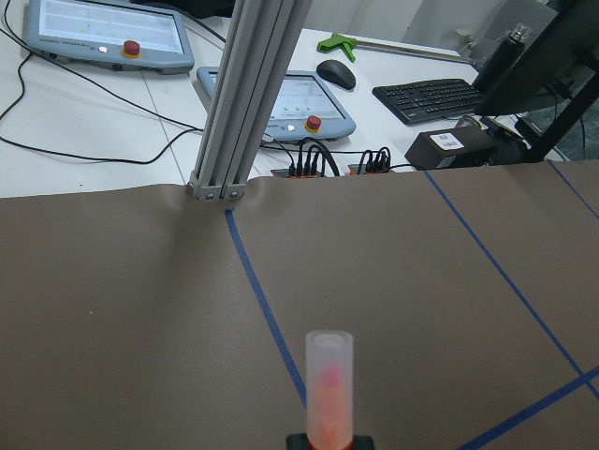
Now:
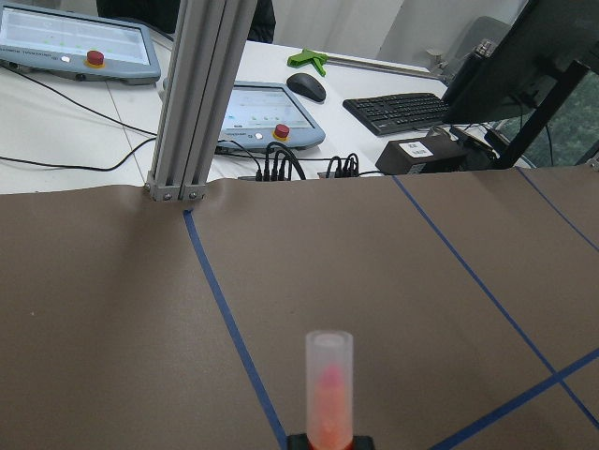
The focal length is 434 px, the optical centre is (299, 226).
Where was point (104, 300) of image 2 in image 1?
[155, 299]
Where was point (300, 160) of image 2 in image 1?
[332, 153]
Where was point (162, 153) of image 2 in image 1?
[207, 154]
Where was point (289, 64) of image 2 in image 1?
[319, 49]
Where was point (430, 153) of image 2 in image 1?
[460, 145]
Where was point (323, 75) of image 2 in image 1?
[352, 61]
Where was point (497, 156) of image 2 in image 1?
[528, 146]
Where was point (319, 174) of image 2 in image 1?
[350, 167]
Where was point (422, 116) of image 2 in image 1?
[452, 104]
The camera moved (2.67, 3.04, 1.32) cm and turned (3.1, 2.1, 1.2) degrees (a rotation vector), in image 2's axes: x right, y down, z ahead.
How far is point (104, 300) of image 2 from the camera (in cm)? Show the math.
In image 1: (155, 299)
Lens distortion: small
Corrected for the turn = (155, 299) rotated by (-3.1, -2.1, -1.2) degrees = (137, 328)
Parallax in x = 137 − 104 = 33 px
Pixels from centre = 137 − 299 = -162 px
Depth = (focal length × move right − pixels from centre × move ahead) / parallax = (434 × 2.67 − (-162) × 1.32) / 33 = (1158.78 − (-213.84)) / 33 = 1372.62 / 33 = 41.6 cm
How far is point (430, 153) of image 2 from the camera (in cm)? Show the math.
In image 1: (460, 145)
Lens distortion: small
Corrected for the turn = (460, 145) rotated by (-3.1, -2.1, -1.2) degrees = (439, 167)
Parallax in y = 167 − 153 = 14 px
Pixels from centre = 167 − 226 = -59 px
Depth = (focal length × move down − pixels from centre × move ahead) / parallax = (434 × 3.04 − (-59) × 1.32) / 14 = (1319.36 − (-77.88)) / 14 = 1397.24 / 14 = 99.8 cm
